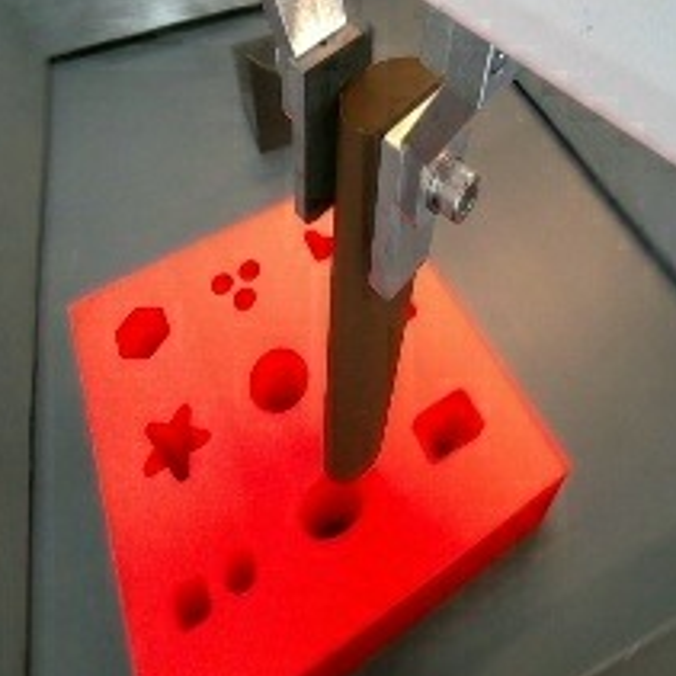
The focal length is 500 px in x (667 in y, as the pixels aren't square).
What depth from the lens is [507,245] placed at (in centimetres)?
42.7

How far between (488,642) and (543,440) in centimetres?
8.9

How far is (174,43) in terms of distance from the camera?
0.607 metres

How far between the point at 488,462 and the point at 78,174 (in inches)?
17.07

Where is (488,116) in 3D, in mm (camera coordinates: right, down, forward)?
(155, -171, 517)

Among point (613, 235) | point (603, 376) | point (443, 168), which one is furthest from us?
point (613, 235)

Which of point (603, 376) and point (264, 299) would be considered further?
point (603, 376)

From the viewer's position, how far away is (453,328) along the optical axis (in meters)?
0.321

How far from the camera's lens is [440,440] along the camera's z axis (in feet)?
1.032

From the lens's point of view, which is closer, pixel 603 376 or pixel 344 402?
pixel 344 402

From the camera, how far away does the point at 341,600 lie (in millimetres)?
243

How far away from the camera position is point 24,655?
0.271 metres

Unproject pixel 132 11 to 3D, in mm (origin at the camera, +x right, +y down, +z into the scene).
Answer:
(-251, -300, 600)

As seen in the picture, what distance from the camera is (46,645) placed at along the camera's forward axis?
0.916 ft

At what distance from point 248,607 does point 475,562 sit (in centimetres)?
12.4

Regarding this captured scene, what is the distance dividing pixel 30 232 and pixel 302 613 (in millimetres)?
355

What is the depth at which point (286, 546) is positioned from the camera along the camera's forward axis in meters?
0.255

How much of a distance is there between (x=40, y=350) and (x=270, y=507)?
0.234m

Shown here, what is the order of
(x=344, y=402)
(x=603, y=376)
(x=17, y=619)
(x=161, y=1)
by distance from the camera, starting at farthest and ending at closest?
(x=161, y=1) > (x=603, y=376) > (x=17, y=619) > (x=344, y=402)

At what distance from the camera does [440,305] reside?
0.330 meters

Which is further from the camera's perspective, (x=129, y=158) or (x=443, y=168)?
(x=129, y=158)

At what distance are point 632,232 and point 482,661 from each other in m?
0.311

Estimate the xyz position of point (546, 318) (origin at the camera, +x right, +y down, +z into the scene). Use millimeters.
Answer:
(160, -11, 388)
